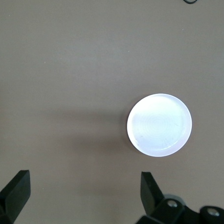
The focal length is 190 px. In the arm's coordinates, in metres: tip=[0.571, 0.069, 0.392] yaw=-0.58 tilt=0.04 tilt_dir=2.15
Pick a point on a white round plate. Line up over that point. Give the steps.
White round plate: pixel (159, 125)
Spot straight below the gripper: (99, 114)
Gap right in the image ≈ 0.177 m
Gap up in the image ≈ -0.032 m
Image right, in the arm's axes = (cos(yaw), sin(yaw)) = (cos(-0.58), sin(-0.58)) = (0.836, -0.548)
Image up, in the arm's axes = (-sin(yaw), cos(yaw)) = (0.548, 0.836)
Move = gap right × image right + gap up × image up = 0.177 × (0.836, -0.548) + (-0.032) × (0.548, 0.836) = (0.130, -0.124) m
Target = tip + move = (0.571, 0.069) + (0.130, -0.124) = (0.701, -0.055) m
Distance to move = √(0.130² + (-0.124)²) = 0.180 m
Lined up before moving (within 0.02 m)? 0.180 ≥ 0.02, so no
